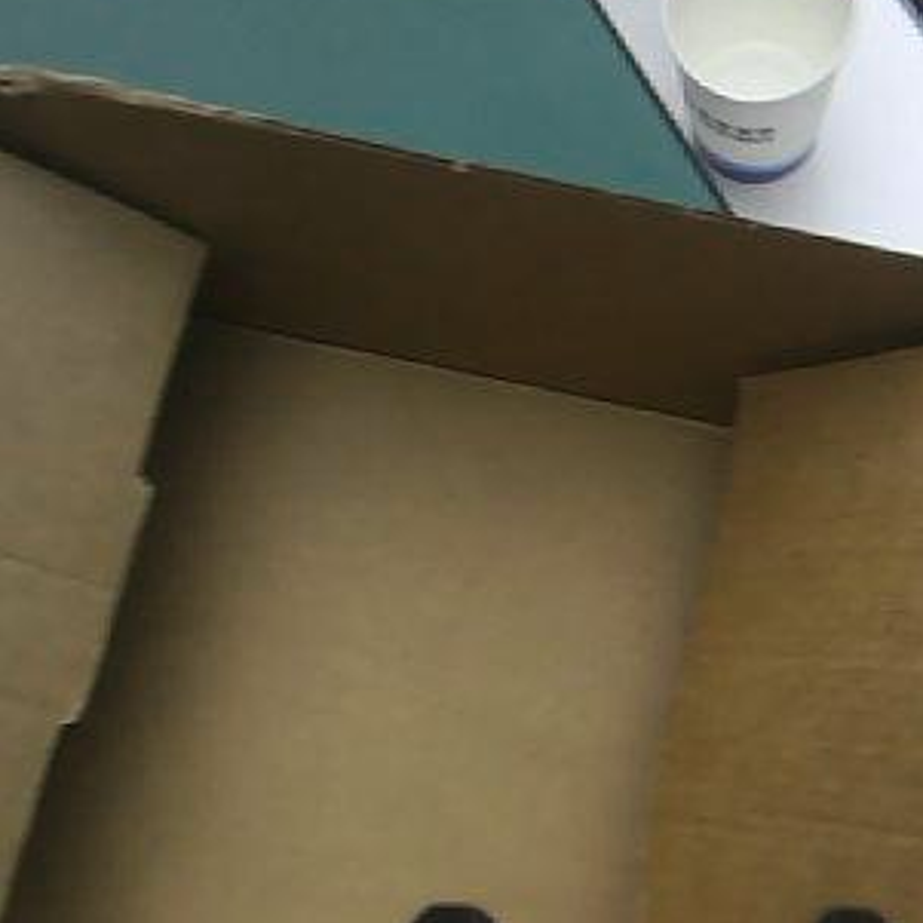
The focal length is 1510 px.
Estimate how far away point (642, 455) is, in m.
0.399
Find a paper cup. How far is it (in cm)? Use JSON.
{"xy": [762, 44], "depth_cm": 50.2}
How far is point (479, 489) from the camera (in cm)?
39.8
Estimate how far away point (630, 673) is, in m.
0.385
